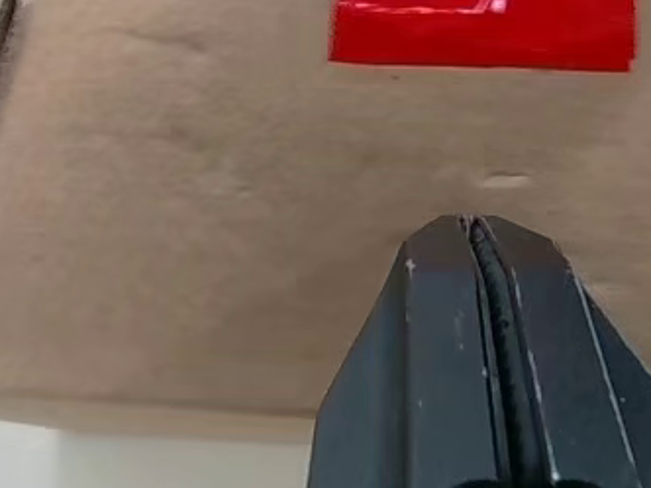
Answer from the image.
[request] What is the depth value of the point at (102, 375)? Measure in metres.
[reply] roughly 0.096m
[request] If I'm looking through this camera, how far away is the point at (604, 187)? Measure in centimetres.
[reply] roughly 9.8cm
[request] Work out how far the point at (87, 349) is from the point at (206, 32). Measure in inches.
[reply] roughly 1.7in
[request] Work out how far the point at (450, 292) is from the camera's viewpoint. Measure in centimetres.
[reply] roughly 7.8cm
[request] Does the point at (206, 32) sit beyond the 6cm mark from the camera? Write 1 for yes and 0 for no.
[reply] 1
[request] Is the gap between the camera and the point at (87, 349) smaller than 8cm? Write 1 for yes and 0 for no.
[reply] 0
